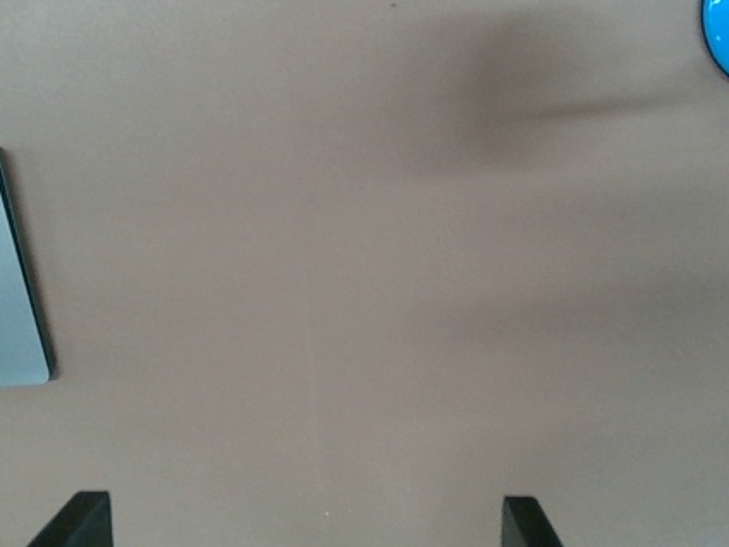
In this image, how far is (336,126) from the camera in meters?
0.539

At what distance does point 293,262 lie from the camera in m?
0.572

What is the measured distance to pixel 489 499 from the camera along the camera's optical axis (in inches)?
25.61

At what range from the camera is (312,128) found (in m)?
0.539

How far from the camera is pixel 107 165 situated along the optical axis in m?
0.542

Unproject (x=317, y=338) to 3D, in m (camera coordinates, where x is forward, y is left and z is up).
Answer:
(0.594, 0.042, -0.057)

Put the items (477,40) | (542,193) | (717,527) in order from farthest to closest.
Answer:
(717,527) → (542,193) → (477,40)

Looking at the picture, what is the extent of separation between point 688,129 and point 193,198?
41.5 cm

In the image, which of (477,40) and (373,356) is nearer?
(477,40)

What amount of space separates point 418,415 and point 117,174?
0.340 metres

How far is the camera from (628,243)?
57.7cm

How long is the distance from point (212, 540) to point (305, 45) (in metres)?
0.475

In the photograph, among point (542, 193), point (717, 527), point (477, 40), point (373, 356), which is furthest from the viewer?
point (717, 527)

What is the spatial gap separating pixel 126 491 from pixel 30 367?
15.1 cm

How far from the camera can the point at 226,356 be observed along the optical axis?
1.956 feet

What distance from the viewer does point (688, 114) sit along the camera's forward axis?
21.50 inches

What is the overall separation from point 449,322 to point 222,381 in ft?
0.693

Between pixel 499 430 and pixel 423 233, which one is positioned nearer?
pixel 423 233

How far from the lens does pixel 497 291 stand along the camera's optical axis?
587 millimetres

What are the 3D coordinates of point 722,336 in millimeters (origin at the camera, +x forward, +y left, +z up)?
(606, -326, -57)

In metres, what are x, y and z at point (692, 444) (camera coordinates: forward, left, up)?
(0.640, -0.314, -0.164)

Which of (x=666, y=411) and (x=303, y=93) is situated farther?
(x=666, y=411)

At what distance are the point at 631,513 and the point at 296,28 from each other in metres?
0.553
